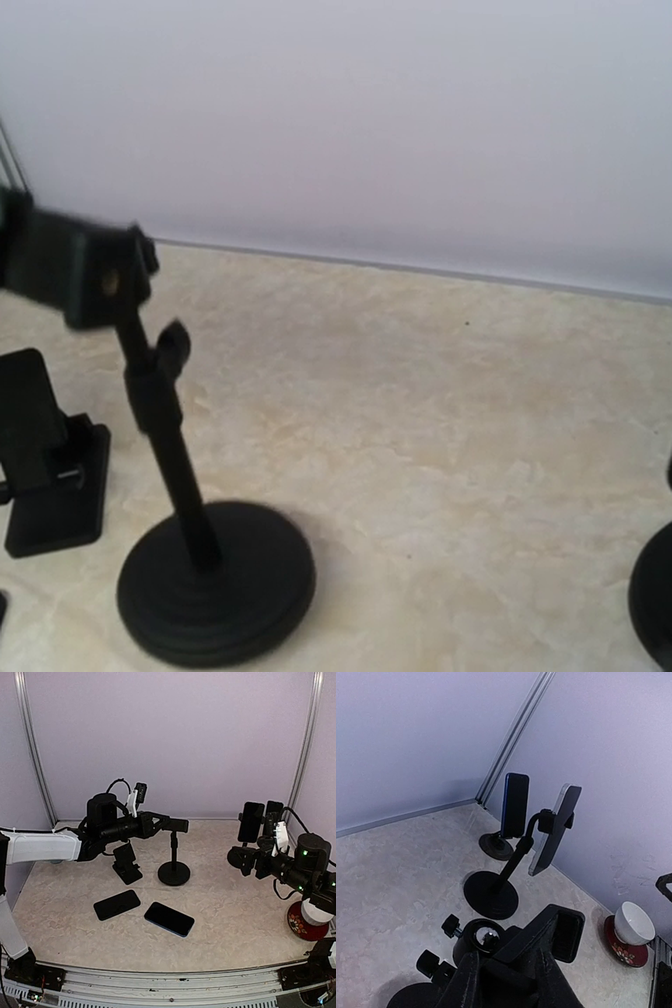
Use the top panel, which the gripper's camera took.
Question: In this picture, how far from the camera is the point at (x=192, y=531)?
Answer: about 36.3 centimetres

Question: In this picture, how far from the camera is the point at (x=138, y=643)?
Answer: about 36.0 centimetres

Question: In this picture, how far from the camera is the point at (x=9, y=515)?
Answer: about 48.5 centimetres

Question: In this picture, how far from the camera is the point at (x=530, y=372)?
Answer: about 51.6 centimetres

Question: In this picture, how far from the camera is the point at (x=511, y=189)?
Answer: about 59.4 centimetres

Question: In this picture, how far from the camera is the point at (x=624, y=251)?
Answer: about 57.7 centimetres

